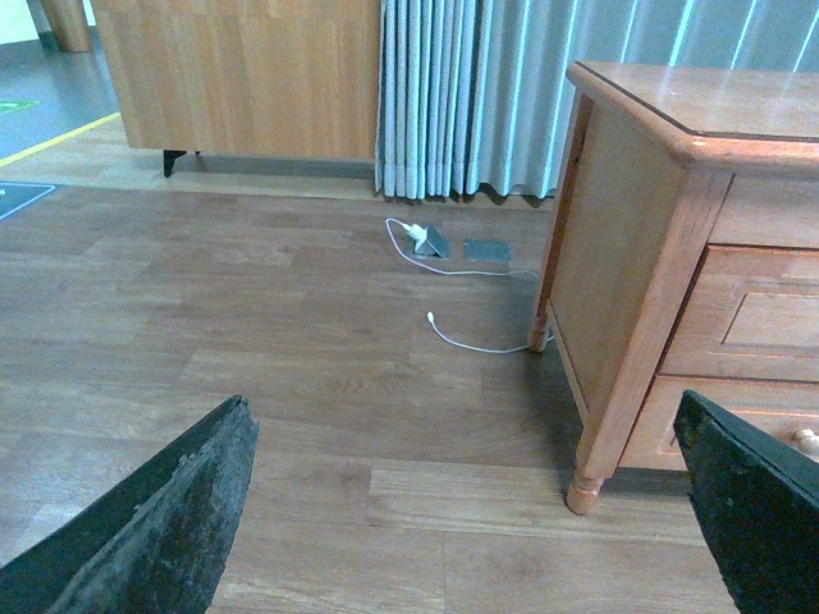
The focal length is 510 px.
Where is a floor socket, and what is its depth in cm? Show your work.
Location: (486, 252)
Edge pixels: (463, 250), (509, 252)
Apparent size = sqrt((509 - 463)**2 + (252 - 250)**2) = 46 px
True size ~ 12.5 cm
Depth = focal length * true size / apparent size = 510 * 12.5 / 46 = 138.6 cm
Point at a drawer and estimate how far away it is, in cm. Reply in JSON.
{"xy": [768, 320], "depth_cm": 49.5}
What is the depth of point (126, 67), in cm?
155.8
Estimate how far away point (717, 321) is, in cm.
49.8
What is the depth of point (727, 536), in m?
0.085
